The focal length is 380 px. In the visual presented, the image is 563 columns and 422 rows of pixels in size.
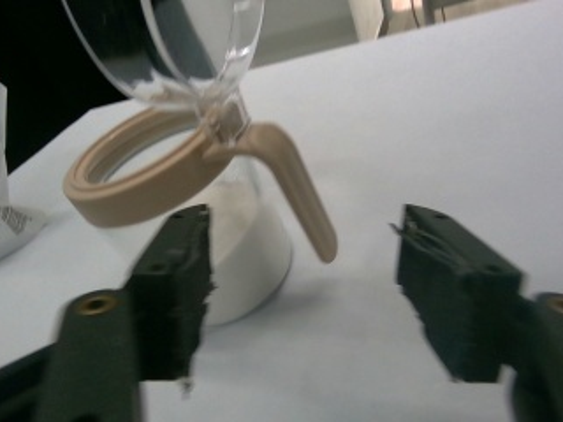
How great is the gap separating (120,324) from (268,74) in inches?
16.83

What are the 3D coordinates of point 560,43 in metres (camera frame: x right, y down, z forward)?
(0.203, -0.123, 0.282)

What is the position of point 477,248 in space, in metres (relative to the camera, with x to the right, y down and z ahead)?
(0.039, 0.008, 0.077)

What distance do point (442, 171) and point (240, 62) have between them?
14.8cm

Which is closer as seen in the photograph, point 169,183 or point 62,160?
point 169,183

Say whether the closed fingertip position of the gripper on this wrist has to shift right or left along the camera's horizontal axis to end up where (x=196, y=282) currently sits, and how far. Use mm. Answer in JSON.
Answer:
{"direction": "left", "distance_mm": 25}

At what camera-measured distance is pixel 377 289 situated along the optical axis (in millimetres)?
179

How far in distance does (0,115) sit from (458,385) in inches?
15.04

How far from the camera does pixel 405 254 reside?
0.093 metres

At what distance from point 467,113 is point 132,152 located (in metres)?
0.212

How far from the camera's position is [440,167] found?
0.740 feet

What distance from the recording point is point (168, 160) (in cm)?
14.0

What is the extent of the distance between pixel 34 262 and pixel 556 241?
1.167ft

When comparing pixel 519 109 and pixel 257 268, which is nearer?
pixel 257 268

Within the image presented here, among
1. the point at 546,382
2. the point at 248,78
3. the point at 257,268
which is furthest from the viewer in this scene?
the point at 248,78

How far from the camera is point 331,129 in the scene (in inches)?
11.94

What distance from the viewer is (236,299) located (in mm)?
184

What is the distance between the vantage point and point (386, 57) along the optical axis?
372 millimetres

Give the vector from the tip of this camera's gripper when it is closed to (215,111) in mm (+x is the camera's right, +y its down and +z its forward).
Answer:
(-29, -41, 20)

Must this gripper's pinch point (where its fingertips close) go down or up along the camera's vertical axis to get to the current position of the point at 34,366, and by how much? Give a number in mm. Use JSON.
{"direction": "down", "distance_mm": 19}

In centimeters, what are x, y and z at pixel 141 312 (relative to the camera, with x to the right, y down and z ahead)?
(-2.7, 2.0, 7.3)

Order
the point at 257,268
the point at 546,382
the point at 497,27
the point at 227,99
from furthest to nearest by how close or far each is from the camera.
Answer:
1. the point at 497,27
2. the point at 257,268
3. the point at 227,99
4. the point at 546,382

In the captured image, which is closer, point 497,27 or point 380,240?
point 380,240

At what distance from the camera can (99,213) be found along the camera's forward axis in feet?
0.481

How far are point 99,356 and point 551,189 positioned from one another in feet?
0.682

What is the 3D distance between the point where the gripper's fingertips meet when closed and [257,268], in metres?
0.077

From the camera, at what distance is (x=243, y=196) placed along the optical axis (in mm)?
171
